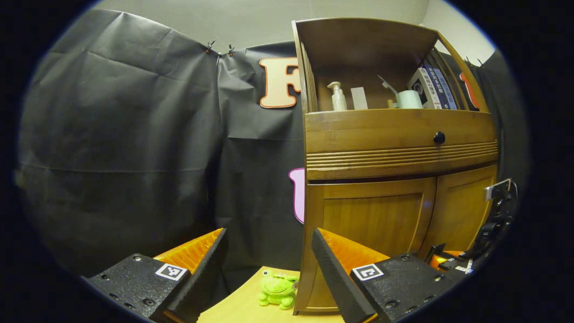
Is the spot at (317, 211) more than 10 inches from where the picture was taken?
yes
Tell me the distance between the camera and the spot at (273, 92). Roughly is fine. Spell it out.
thirty inches
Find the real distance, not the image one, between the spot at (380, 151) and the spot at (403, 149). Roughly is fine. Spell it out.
two inches
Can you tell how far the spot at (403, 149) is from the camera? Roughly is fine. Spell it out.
eleven inches
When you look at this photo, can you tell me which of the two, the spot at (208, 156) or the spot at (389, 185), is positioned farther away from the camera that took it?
the spot at (208, 156)
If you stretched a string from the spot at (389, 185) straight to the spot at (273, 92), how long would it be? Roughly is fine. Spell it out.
twenty-seven inches
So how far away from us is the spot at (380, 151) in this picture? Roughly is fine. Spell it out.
eleven inches
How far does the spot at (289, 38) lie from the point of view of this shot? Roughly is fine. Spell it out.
thirty inches
